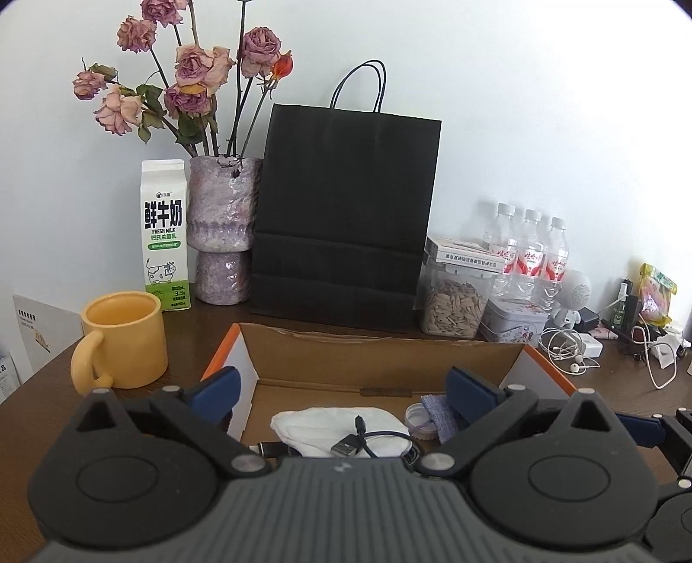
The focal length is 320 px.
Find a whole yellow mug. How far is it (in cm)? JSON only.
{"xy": [123, 340], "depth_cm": 25.8}
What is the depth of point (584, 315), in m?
0.56
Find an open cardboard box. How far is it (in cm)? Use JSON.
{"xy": [380, 346], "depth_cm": 32.3}
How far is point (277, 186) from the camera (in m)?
0.45
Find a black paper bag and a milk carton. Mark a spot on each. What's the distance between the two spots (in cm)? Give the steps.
Black paper bag: pixel (346, 212), depth ≈ 45.8 cm
Milk carton: pixel (165, 234), depth ≈ 42.0 cm
Offset in the image plane ≈ 26.8 cm
Depth offset = 45.8 − 42.0 = 3.8 cm
Distance = √(offset in the image plane² + depth offset²) = √(26.8² + 3.8²) = 27.1 cm
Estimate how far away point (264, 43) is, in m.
0.32
